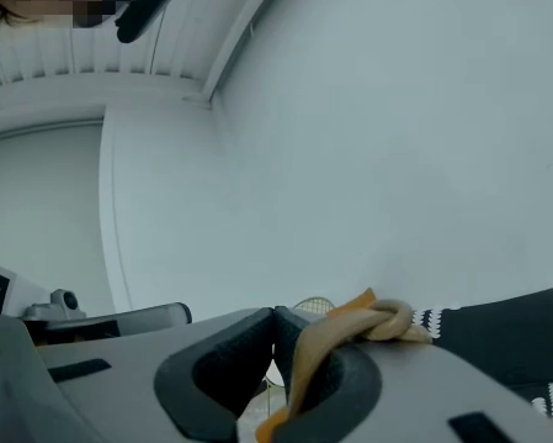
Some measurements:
closer: the spot at (179, 180) or the spot at (427, 182) - the spot at (427, 182)
nearer to lens (the spot at (394, 267) / the spot at (351, 281)) - the spot at (394, 267)
the spot at (278, 162) to the spot at (427, 182) straight line - 0.96 m
foreground pick, the spot at (278, 162) vs the spot at (224, 64) - the spot at (278, 162)
estimated depth of the spot at (244, 264) - 1.70 m
